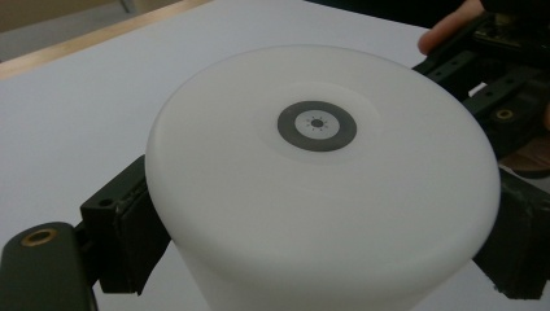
Measured from the camera, the point at (136, 200) is 3.1 inches away.
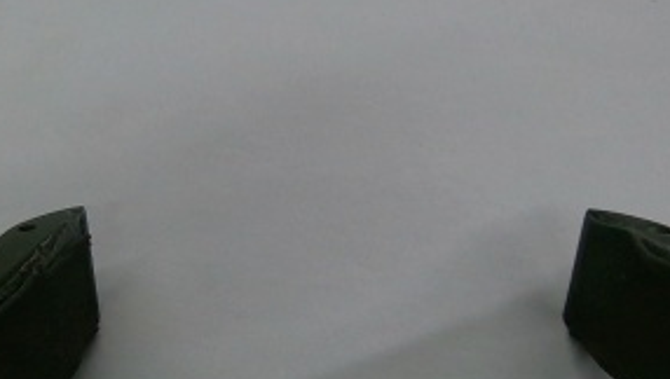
Measured from the camera, the point at (385, 99) is 5.1 inches away.
